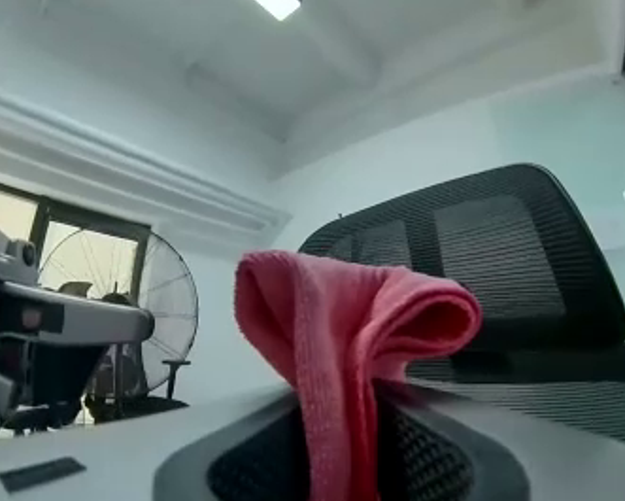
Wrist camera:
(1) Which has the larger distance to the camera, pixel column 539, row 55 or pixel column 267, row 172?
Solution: pixel column 267, row 172
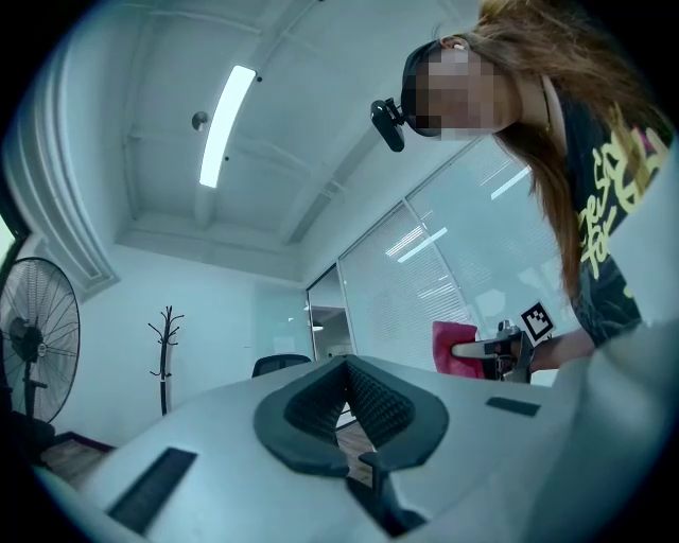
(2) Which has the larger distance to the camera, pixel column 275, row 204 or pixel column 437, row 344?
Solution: pixel column 275, row 204
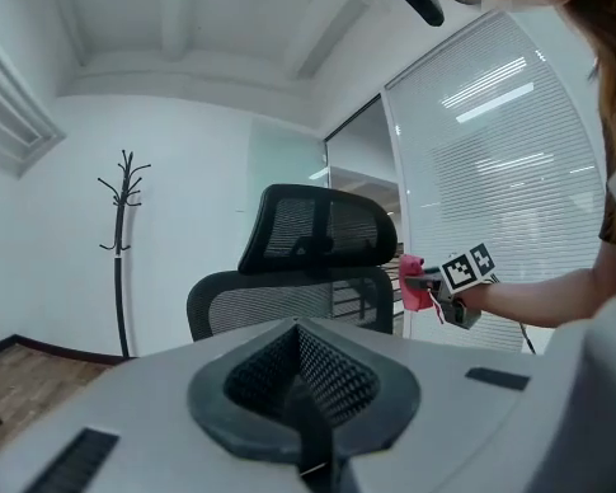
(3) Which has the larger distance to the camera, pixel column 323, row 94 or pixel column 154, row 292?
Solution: pixel column 323, row 94
